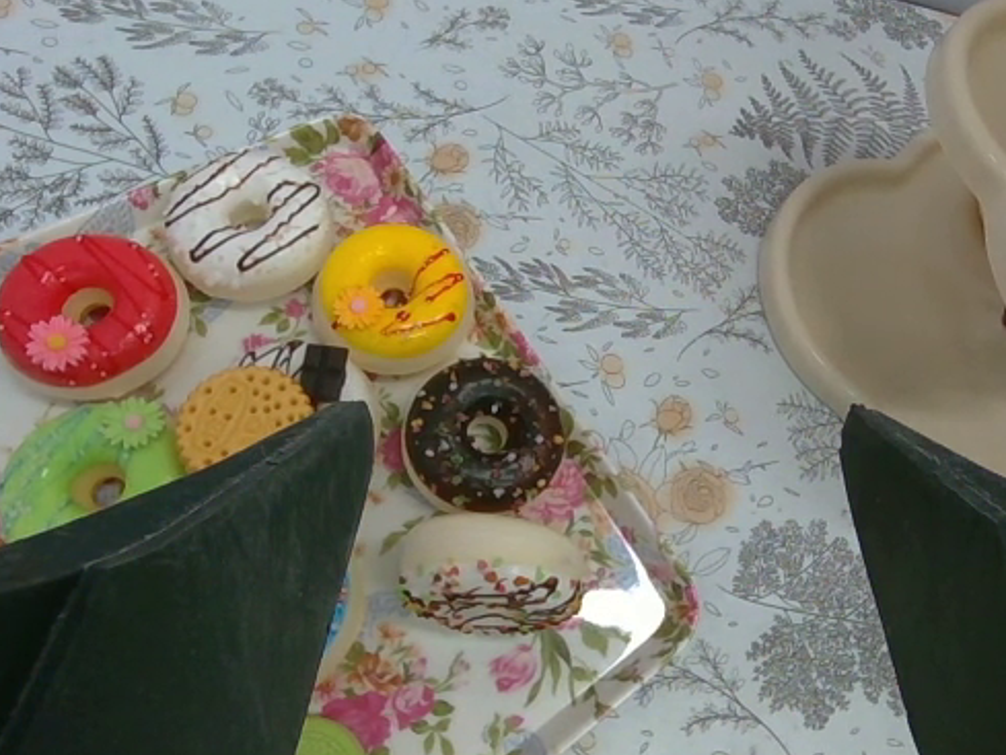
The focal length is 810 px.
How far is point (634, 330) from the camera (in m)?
0.402
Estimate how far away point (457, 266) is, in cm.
35.9
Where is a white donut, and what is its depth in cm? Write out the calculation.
Position in the image: (249, 229)
Endpoints: (171, 259), (324, 198)
Size in pixels = √((324 − 171)² + (259 − 198)²) = 165 px
Actual size ≈ 6.7 cm
Depth = focal length × actual size ÷ size in pixels = 810 × 6.7 ÷ 165 = 32.9 cm
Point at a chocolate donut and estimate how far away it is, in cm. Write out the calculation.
Position in the image: (478, 398)
Endpoints: (404, 435), (564, 435)
Size in pixels = 564 − 404 = 160 px
Actual size ≈ 6.5 cm
Depth = focal length × actual size ÷ size in pixels = 810 × 6.5 ÷ 160 = 32.9 cm
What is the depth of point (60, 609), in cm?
6.6
